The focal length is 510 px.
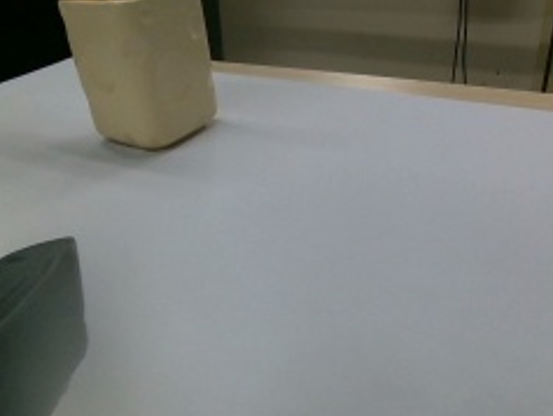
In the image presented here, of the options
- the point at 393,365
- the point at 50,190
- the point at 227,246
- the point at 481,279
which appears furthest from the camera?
the point at 50,190

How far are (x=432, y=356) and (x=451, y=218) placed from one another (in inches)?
3.96

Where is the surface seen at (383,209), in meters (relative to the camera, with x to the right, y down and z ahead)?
(0.061, 0.001, 0.287)

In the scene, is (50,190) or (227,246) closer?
(227,246)

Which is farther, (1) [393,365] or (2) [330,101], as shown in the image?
(2) [330,101]

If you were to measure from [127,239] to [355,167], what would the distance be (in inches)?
5.97

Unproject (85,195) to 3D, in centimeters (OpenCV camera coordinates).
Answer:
(-12.7, -0.8, 33.8)

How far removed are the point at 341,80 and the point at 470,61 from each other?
1.04 meters

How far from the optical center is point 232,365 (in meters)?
0.20

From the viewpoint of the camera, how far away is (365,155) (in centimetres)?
34.7

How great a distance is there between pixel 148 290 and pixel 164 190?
103 millimetres

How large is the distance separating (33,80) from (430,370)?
579 mm

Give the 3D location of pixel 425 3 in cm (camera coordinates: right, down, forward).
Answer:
(41.3, -56.5, 141.0)

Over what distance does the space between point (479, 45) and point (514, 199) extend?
1.27m

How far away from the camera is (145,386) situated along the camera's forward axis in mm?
195

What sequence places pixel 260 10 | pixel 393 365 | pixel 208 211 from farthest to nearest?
pixel 260 10, pixel 208 211, pixel 393 365

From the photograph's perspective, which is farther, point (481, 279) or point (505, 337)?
point (481, 279)

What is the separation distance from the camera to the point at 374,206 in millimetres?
292

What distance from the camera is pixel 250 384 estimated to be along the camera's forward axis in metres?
0.19

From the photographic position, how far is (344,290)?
231 mm

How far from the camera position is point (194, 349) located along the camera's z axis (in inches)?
8.25

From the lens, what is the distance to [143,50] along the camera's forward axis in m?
0.35

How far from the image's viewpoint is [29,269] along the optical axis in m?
0.08
